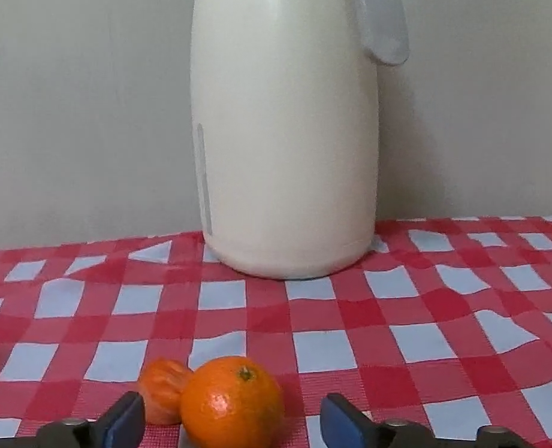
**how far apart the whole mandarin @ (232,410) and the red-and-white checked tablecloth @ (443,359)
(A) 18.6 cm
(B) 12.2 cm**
(B)

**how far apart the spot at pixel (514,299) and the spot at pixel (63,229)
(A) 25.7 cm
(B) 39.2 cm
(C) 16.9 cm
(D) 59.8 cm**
(B)

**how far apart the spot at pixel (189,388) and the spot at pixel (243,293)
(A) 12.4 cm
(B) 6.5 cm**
(A)

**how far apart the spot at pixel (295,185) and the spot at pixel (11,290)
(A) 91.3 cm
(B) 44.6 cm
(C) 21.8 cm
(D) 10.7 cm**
(C)

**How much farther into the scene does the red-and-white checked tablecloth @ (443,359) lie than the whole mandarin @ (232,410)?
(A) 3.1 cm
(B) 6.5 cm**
(B)

